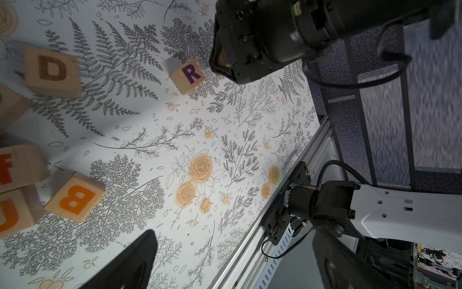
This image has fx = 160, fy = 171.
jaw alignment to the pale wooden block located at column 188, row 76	57 millimetres to the left; 66 millimetres up
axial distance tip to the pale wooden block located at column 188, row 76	161 millimetres
